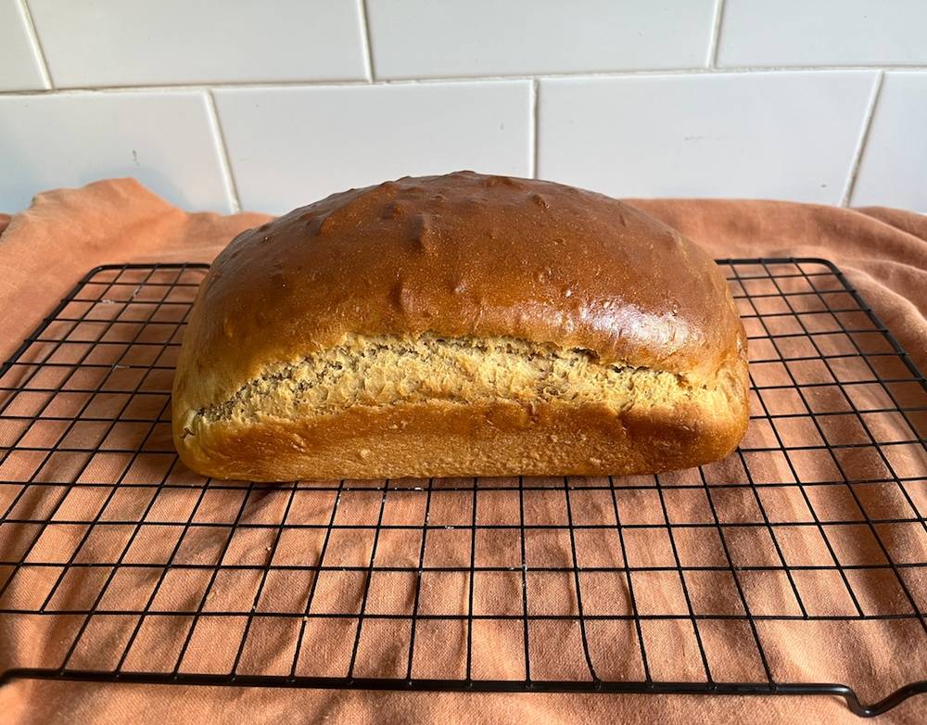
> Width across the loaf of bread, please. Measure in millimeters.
122
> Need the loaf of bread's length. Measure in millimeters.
230
